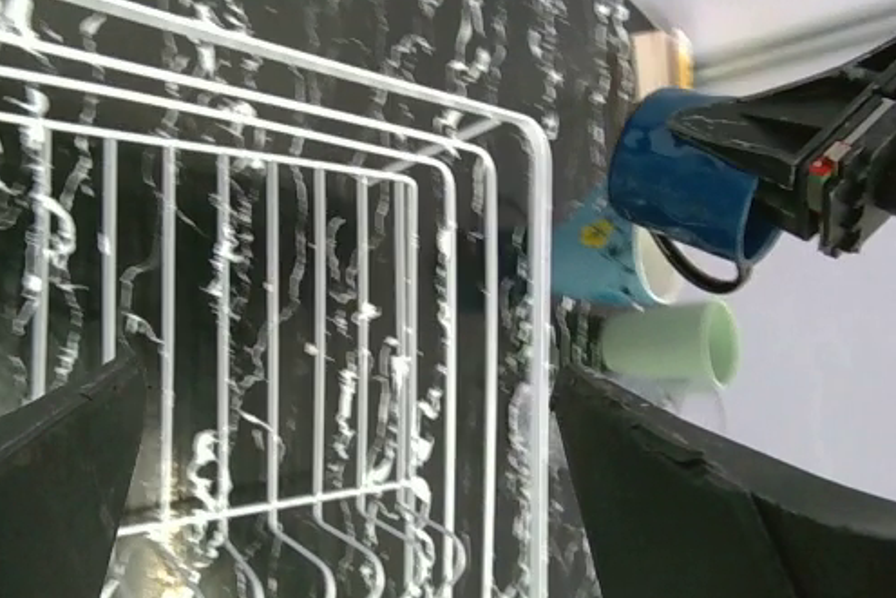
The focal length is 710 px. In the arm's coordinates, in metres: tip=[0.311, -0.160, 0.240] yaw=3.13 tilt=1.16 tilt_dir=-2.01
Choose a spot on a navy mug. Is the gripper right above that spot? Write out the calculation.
Navy mug: at (679, 192)
Spot straight below the gripper: (2, 377)
Error right in the image ≈ 0.284 m
Error up in the image ≈ 0.104 m
Image right, in the arm's axes = (cos(yaw), sin(yaw)) = (cos(3.13), sin(3.13)) = (-1.000, 0.012)
Image up, in the arm's axes = (-sin(yaw), cos(yaw)) = (-0.012, -1.000)
Move = error right × image right + error up × image up = 0.284 × (-1.000, 0.012) + 0.104 × (-0.012, -1.000) = (-0.285, -0.101) m
New position = tip + move = (0.311, -0.160) + (-0.285, -0.101) = (0.026, -0.261) m
Distance to move = √((-0.285)² + (-0.101)²) = 0.302 m
Lined up (within 0.02 m)? 0.302 ≥ 0.02, so no
